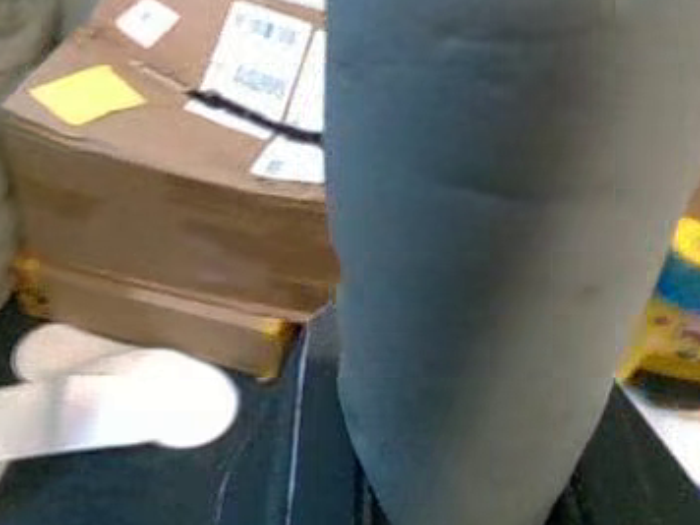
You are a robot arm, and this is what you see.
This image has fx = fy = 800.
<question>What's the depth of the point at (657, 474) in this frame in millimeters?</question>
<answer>73 mm</answer>
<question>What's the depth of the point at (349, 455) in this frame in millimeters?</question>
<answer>70 mm</answer>
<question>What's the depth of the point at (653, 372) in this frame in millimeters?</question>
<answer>970 mm</answer>
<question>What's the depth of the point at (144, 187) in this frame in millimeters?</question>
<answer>785 mm</answer>
